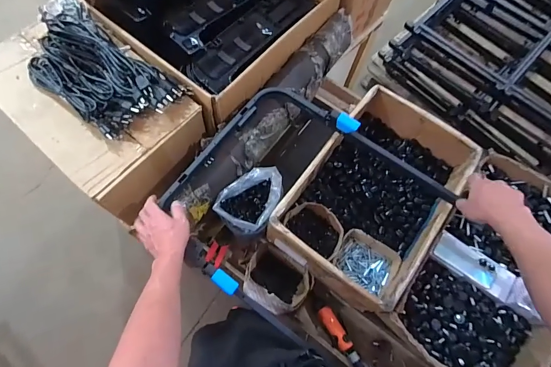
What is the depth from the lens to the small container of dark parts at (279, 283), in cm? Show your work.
Edge pixels: (247, 263), (303, 301)
Actual size across the view ≈ 18.1 cm
Size in pixels = √((303 − 247)² + (301 − 263)²) = 68 px
Focal length ≈ 330 px
Distance = focal length × actual size ÷ size in pixels = 330 × 18.1 ÷ 68 = 87.8 cm
